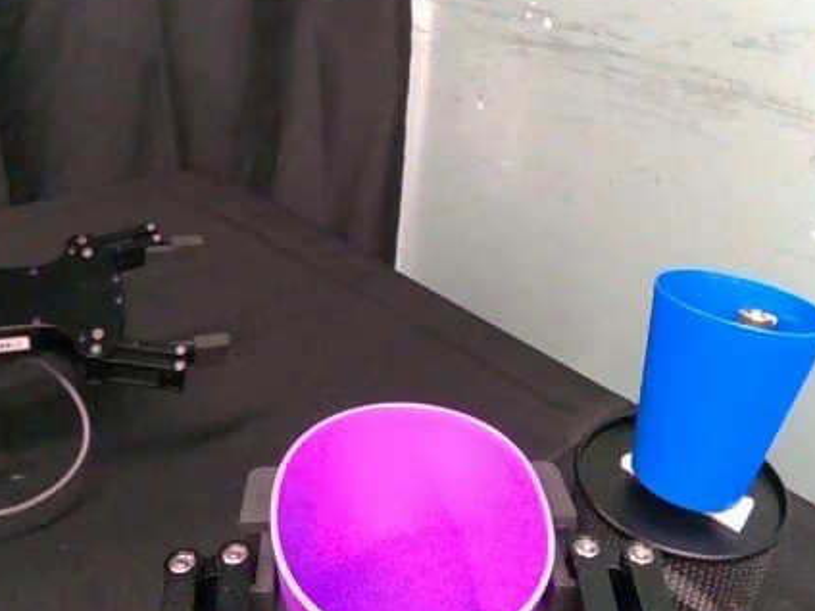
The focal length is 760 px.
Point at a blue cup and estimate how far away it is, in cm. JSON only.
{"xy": [735, 344], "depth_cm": 26.3}
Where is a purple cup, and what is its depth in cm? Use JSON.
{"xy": [410, 515], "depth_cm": 16.5}
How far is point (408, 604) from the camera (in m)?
0.17
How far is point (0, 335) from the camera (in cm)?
38.0
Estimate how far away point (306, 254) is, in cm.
72.1
